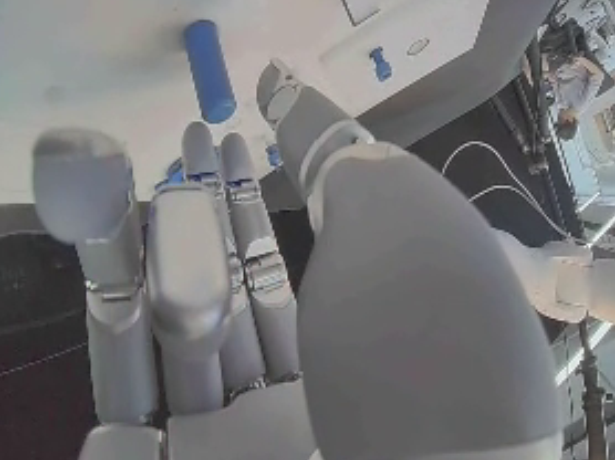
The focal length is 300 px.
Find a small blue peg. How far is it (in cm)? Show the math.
Location: (209, 71)
Opposite edges: (196, 20), (222, 123)
Apparent size = √((222 − 196)² + (123 − 20)²) = 106 px
True size ≈ 4.3 cm
Distance = focal length × true size / apparent size = 300 × 4.3 / 106 = 12.2 cm
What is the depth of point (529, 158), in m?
0.67
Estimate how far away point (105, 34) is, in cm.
10.5
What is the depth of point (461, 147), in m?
0.71
